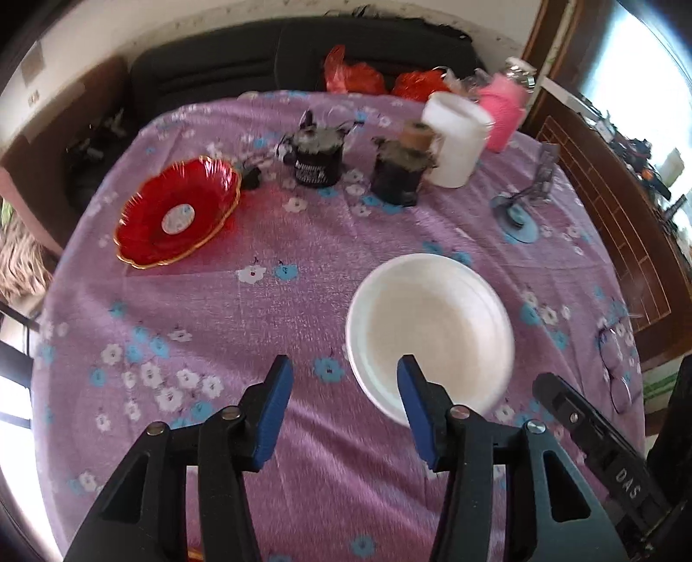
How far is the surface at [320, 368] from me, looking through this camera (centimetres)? Approximately 20.6 centimetres.
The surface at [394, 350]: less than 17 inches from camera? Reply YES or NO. YES
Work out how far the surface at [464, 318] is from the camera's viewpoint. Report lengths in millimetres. It's about 212 millimetres away.
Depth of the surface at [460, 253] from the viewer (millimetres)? Close to 261 millimetres.
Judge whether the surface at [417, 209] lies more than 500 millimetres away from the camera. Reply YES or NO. NO
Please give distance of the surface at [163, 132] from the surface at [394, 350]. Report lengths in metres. It comes to 0.523 metres.
